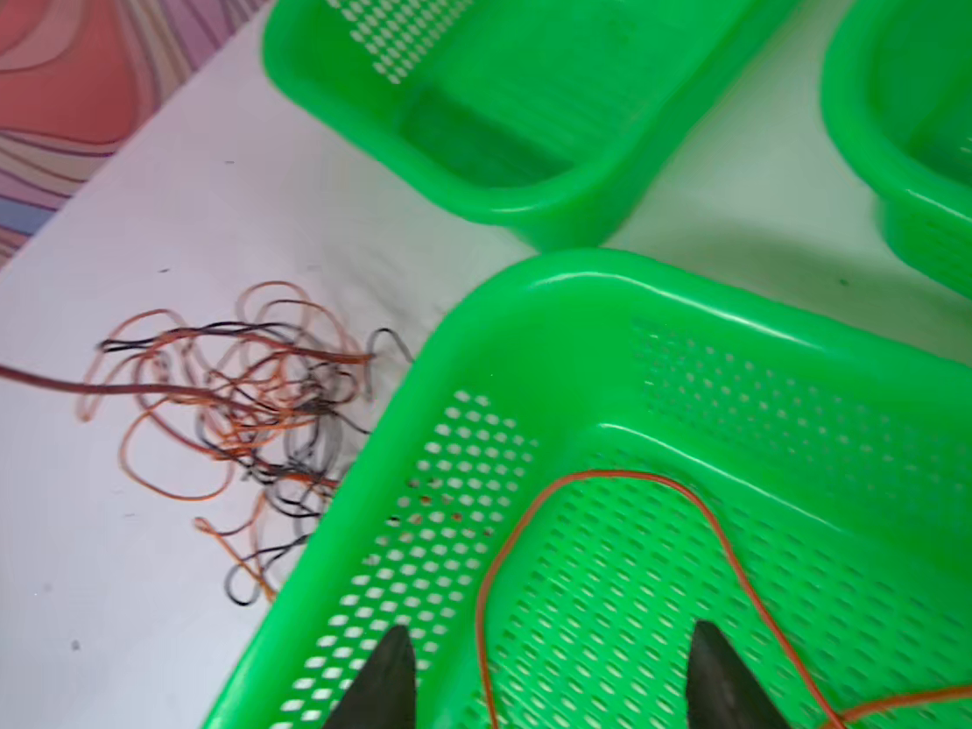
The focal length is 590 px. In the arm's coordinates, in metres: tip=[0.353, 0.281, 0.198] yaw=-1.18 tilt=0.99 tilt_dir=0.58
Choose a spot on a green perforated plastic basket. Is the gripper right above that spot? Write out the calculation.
Green perforated plastic basket: pixel (535, 6)
Where the gripper would land: (649, 655)
Gap right in the image ~ -0.044 m
Gap up in the image ~ 0.395 m
Image right, in the arm's axes = (cos(yaw), sin(yaw)) = (cos(-1.18), sin(-1.18)) = (0.381, -0.925)
Image up, in the arm's axes = (-sin(yaw), cos(yaw)) = (0.925, 0.381)
Move = gap right * image right + gap up * image up = -0.044 * (0.381, -0.925) + 0.395 * (0.925, 0.381) = (0.349, 0.191) m
Target = tip + move = (0.353, 0.281) + (0.349, 0.191) = (0.702, 0.472) m
Length of the move = sqrt(0.349**2 + 0.191**2) = 0.398 m
Lined up (within 0.02 m)? 0.398 >= 0.02, so no
